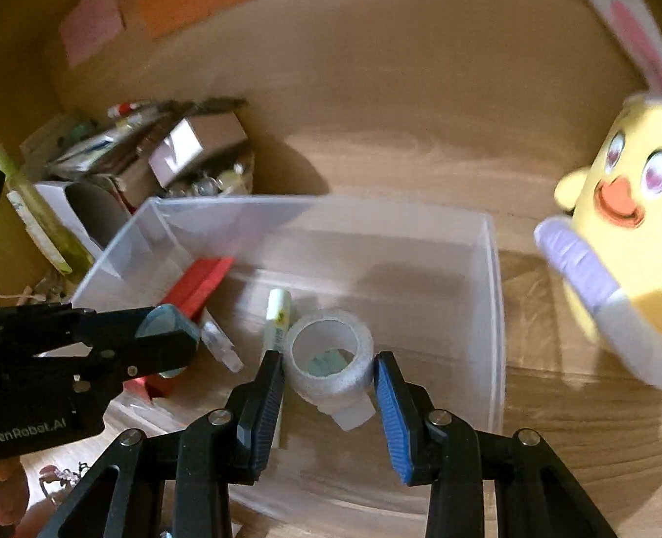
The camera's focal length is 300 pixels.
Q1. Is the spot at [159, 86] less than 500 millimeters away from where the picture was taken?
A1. Yes

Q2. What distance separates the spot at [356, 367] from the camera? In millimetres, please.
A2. The spot at [356, 367] lies at roughly 109 millimeters from the camera.

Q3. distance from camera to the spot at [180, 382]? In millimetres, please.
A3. The spot at [180, 382] appears at a camera distance of 188 millimeters.

